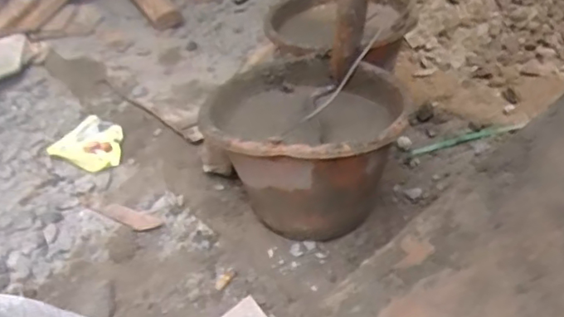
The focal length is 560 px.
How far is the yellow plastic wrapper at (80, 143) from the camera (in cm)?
99.6
